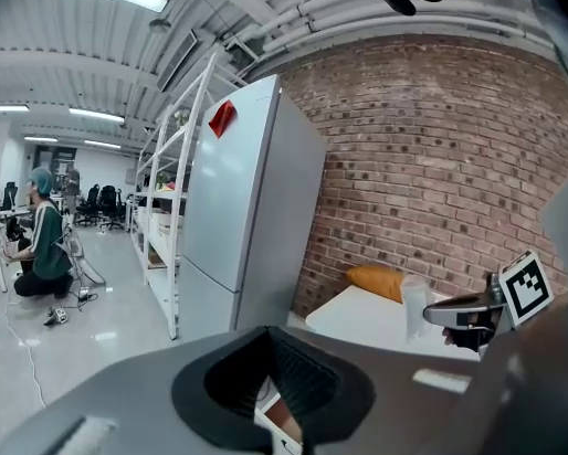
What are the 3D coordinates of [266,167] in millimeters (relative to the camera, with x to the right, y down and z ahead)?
(-59, -216, 580)

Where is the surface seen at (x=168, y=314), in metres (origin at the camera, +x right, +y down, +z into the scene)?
(-0.777, 0.576, 0.871)

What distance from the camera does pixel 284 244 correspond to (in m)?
0.78

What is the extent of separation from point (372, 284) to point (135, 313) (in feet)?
5.63

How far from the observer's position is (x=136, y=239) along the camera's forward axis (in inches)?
81.94

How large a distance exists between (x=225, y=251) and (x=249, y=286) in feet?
0.57

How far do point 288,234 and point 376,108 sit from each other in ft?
3.09

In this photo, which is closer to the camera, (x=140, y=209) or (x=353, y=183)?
(x=353, y=183)

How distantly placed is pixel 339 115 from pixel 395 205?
0.69 metres

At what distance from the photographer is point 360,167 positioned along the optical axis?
0.91m

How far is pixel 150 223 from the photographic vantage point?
1.30 metres

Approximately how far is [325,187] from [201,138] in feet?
2.48

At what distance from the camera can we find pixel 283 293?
2.902 feet

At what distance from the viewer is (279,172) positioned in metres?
0.64

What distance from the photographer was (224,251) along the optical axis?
0.58 meters

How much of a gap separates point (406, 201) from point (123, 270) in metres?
2.84

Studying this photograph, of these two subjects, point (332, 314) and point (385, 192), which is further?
point (385, 192)

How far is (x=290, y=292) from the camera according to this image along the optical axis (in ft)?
3.14

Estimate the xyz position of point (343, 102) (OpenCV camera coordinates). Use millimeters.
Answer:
(409, -854, 984)

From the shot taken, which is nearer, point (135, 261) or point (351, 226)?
point (351, 226)

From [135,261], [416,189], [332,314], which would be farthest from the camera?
[135,261]

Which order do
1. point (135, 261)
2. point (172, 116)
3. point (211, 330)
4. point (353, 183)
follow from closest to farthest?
point (211, 330)
point (353, 183)
point (172, 116)
point (135, 261)

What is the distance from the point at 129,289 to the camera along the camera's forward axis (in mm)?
1207
